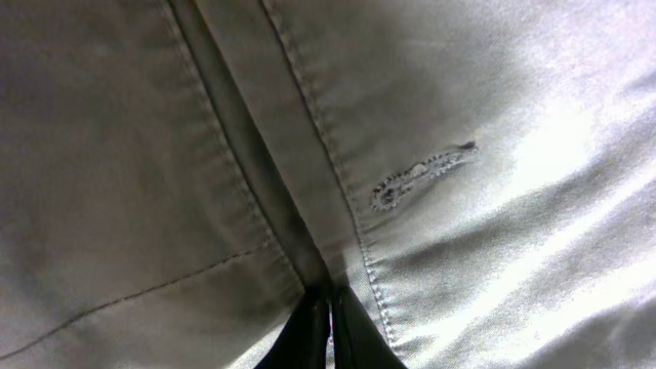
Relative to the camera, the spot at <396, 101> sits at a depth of 7.4 centimeters.
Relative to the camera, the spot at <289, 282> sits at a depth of 9.0 centimeters.
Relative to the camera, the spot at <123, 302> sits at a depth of 8.5 centimeters.
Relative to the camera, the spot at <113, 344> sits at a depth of 8.9 centimeters.
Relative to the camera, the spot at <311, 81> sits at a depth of 7.1 centimeters.
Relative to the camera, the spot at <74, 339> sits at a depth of 8.7 centimeters.
